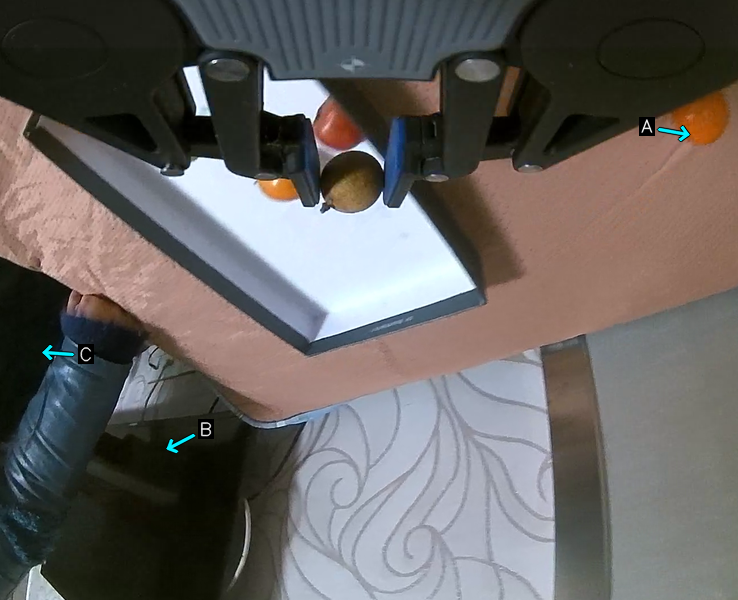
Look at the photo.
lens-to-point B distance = 73.8 cm
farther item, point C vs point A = Point C
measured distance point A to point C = 78.9 cm
